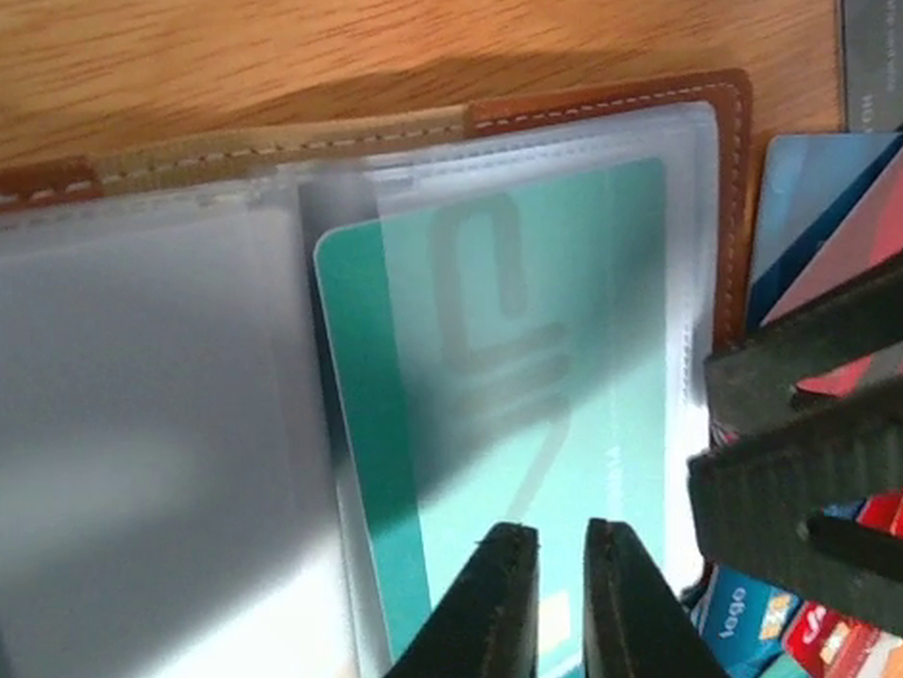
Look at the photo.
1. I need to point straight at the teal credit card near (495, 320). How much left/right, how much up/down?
left by 0.9 cm, up by 2.5 cm
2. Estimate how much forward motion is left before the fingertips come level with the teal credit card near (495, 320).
1.8 cm
